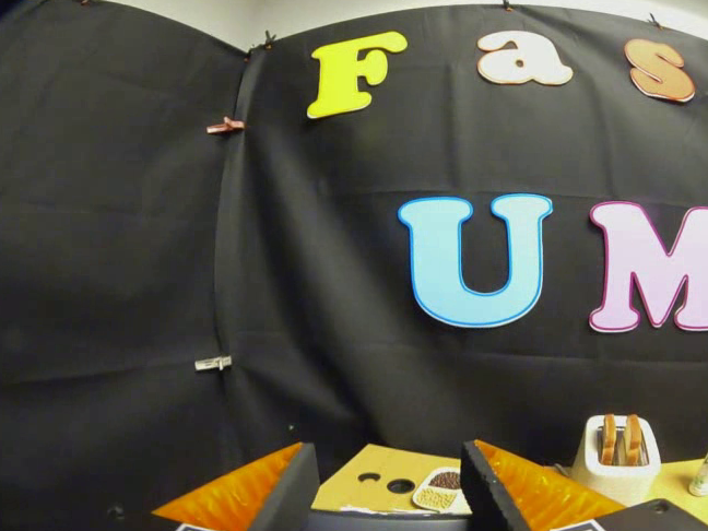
Let me know the depth of pixel x=659, y=163. (Unit: centimetres)
Answer: 51.8 centimeters.
What's the distance from my viewpoint to pixel x=427, y=257, in centimetres?
Answer: 73.0 centimeters.
Which of pixel x=208, y=73 and pixel x=191, y=450 is at the greater distance from the camera?
Answer: Pixel x=208, y=73.
Estimate how far from the lens pixel x=658, y=295 is. (Unit: centimetres)
Answer: 51.7 centimeters.
Pixel x=632, y=479 or pixel x=531, y=439, farther from camera?
Answer: Pixel x=531, y=439.
If you measured straight from pixel x=658, y=295 to pixel x=531, y=439 with a ruler, what would you get, in centimetres?
Answer: 45.9 centimeters.
